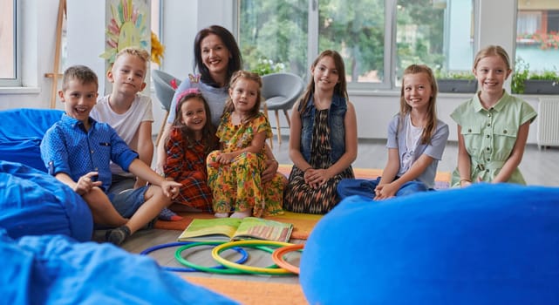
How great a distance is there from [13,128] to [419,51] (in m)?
6.32

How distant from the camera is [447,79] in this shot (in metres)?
8.16

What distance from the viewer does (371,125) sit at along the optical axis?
834 cm

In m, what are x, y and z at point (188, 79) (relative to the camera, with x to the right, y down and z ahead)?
(-0.50, -0.40, 3.62)

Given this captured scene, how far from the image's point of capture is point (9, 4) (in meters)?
5.34

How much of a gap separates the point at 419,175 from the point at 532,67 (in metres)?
5.80

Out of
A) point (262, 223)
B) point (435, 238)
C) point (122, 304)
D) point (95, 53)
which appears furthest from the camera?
point (95, 53)

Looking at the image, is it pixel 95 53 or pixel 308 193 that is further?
pixel 95 53

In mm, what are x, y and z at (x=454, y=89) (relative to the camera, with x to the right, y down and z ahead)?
(2160, -779, 8148)

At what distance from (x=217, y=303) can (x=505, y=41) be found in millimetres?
7634

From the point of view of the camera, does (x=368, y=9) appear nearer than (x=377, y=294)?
No

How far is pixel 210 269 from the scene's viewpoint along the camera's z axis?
2.24 m

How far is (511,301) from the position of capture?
1.47 m

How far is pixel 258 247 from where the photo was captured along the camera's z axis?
2.60m

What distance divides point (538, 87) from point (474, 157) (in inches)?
206

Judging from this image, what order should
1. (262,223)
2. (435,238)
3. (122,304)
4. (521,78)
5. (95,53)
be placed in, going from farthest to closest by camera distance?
1. (521,78)
2. (95,53)
3. (262,223)
4. (435,238)
5. (122,304)

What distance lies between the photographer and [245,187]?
3176mm

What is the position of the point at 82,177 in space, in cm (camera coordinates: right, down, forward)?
(-75, 9, 252)

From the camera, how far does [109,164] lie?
2.97 meters

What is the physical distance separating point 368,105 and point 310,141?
4.90 metres

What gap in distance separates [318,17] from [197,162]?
5.71 meters

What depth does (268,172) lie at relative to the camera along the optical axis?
336 cm

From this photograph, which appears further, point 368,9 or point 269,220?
point 368,9
